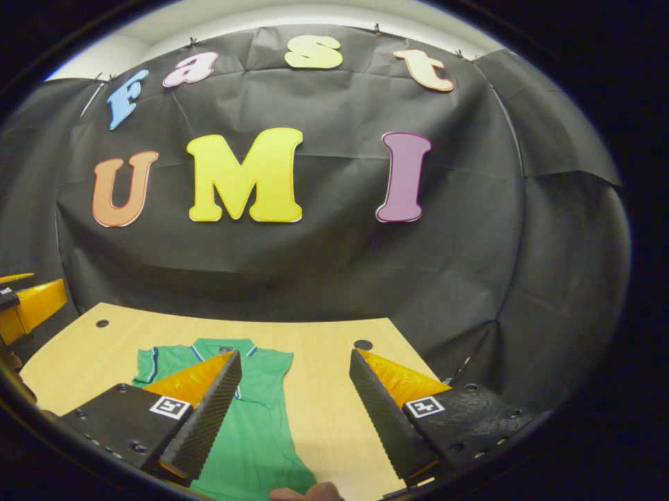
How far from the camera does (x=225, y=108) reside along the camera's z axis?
499 mm

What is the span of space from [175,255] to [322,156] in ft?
1.83

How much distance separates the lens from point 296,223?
1.999 feet

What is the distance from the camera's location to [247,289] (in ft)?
2.11

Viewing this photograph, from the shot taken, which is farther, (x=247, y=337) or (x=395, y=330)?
(x=395, y=330)

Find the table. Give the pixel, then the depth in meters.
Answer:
(322, 389), 0.390 meters

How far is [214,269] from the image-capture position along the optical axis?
1.972ft

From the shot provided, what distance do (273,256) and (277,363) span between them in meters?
0.34

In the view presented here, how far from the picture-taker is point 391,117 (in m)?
0.59

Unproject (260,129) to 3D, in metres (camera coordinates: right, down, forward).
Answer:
(-0.197, -0.407, 0.536)

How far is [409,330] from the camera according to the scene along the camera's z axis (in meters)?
0.72

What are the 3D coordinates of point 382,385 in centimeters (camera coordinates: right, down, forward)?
(2.9, 7.9, 9.5)

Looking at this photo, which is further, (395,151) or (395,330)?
(395,330)

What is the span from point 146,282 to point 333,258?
648 mm

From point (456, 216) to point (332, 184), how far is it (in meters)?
0.43

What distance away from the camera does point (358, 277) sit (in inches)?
27.32

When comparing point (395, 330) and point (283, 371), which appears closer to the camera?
point (283, 371)

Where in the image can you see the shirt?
(259, 431)

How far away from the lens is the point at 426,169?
0.62 m
